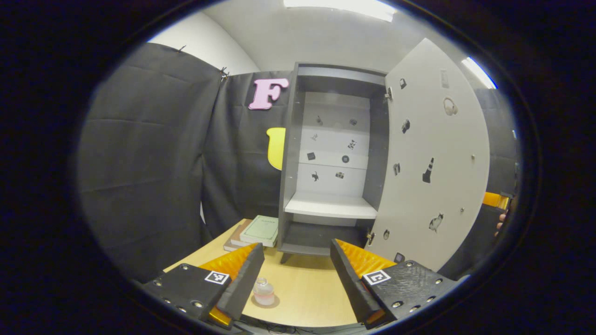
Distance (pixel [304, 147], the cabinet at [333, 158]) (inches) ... 6.5
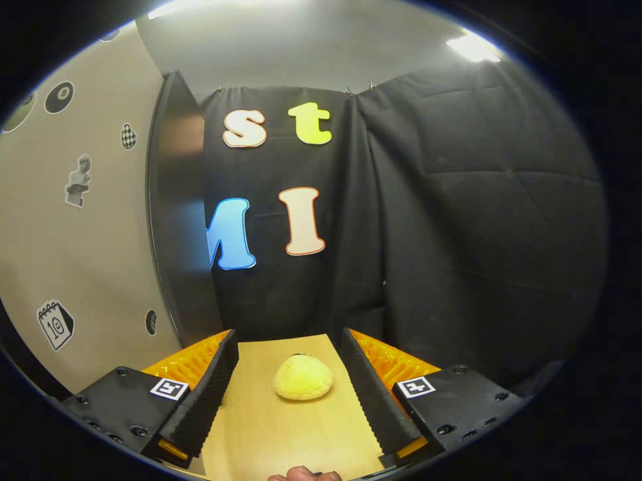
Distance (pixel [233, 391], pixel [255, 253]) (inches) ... 9.3
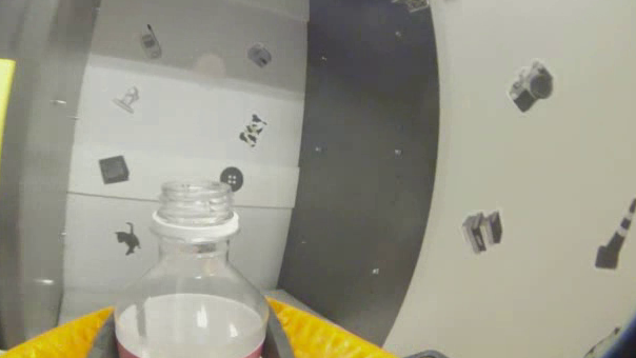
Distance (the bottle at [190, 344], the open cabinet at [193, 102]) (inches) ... 17.0
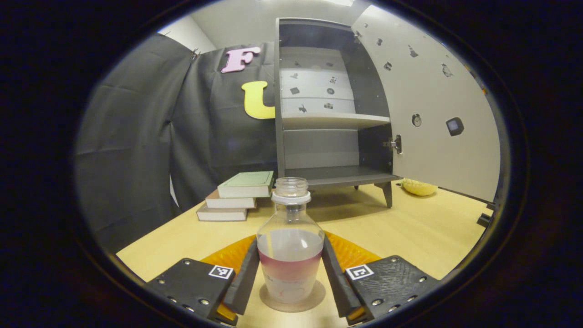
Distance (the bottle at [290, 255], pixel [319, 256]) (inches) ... 1.2
